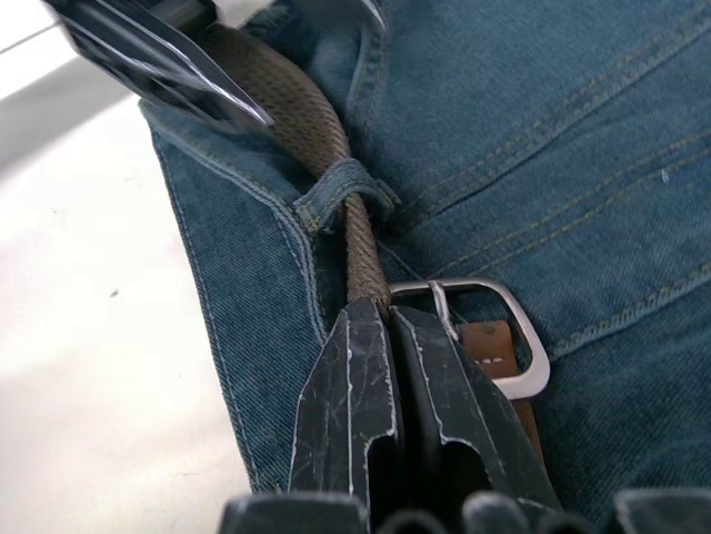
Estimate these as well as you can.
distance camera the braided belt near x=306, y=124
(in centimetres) 14.0
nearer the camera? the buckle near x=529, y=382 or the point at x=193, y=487 buckle near x=529, y=382
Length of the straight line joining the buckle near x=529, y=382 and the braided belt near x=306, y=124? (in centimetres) 9.9
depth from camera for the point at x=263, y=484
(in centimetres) 11.5
